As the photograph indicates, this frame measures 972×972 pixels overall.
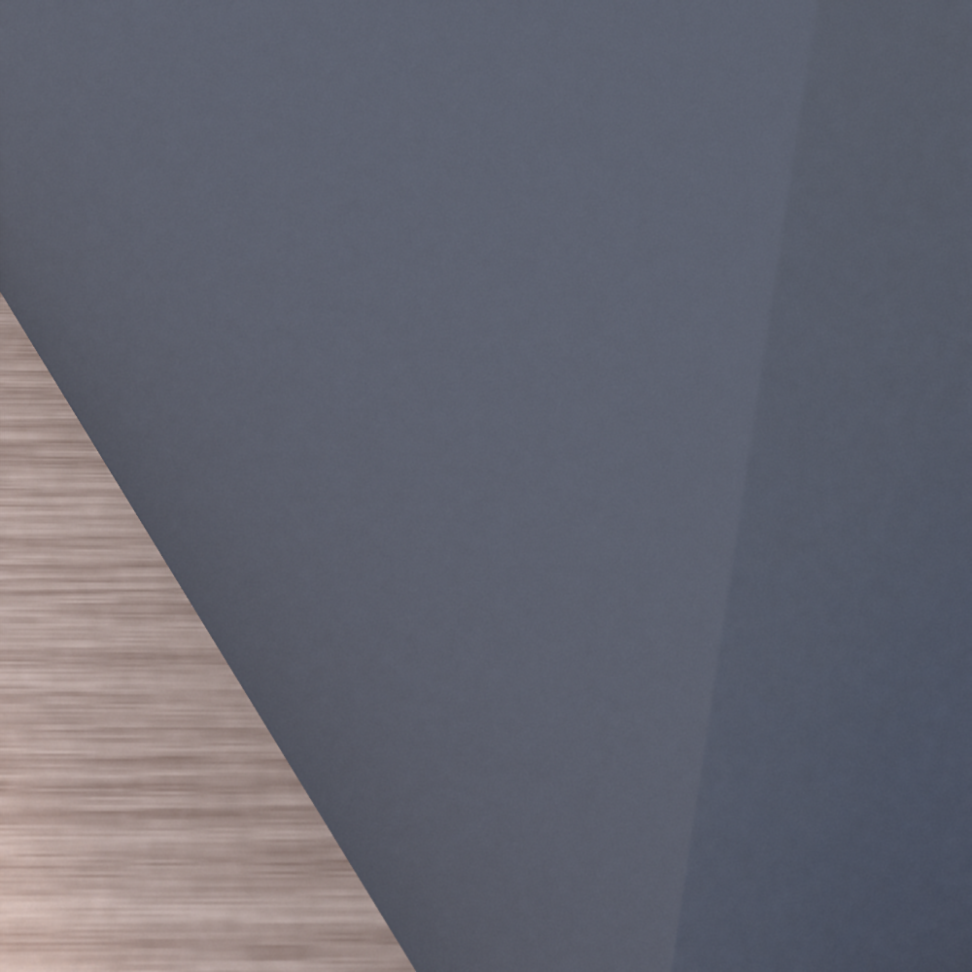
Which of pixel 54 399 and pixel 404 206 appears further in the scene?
pixel 54 399

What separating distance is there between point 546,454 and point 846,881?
66 mm

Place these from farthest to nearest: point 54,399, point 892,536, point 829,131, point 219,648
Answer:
point 54,399
point 219,648
point 892,536
point 829,131

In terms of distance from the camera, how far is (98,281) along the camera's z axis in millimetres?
381

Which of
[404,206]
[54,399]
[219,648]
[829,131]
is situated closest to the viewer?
[829,131]

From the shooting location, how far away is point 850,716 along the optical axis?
222 millimetres

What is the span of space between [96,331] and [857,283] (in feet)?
0.80

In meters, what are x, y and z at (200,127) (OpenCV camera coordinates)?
(-0.042, -0.053, 0.298)

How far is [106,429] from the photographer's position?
413 mm

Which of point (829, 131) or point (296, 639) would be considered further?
point (296, 639)

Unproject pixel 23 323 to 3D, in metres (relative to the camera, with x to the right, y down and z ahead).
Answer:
(-0.103, -0.036, 0.454)

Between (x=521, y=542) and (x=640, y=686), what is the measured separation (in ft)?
0.09

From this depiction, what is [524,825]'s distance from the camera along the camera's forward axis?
0.27m

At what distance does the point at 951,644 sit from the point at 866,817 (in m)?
0.03

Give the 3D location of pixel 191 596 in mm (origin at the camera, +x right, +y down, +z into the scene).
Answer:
(-56, 21, 391)

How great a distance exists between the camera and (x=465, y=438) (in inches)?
9.60

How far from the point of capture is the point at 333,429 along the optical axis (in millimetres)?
286

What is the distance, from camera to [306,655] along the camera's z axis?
0.33m

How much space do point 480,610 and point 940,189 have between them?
0.10m

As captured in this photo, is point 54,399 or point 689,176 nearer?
point 689,176

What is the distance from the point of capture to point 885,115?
0.545 ft

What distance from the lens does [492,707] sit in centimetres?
26.3

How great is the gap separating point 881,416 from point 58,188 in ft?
0.77
